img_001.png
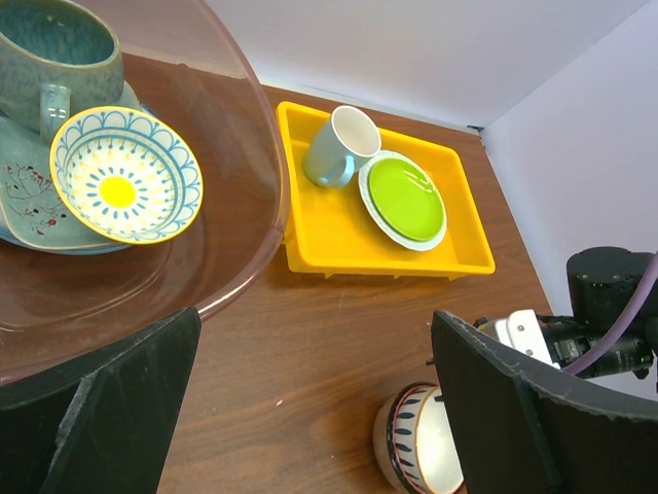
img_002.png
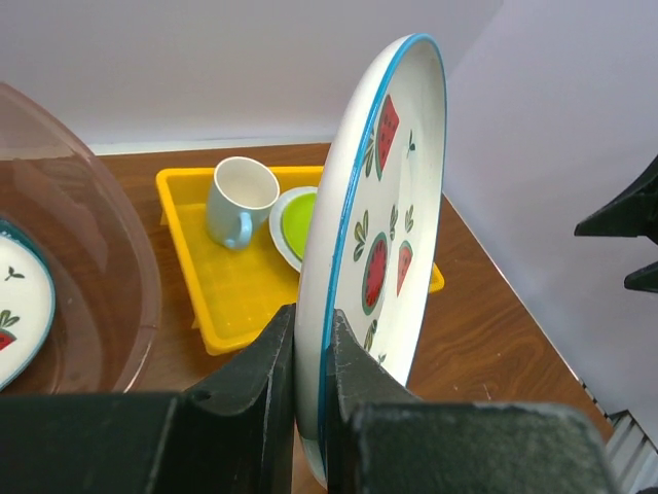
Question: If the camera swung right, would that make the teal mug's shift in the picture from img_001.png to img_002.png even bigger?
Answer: yes

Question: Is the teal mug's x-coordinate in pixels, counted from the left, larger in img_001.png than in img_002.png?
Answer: yes

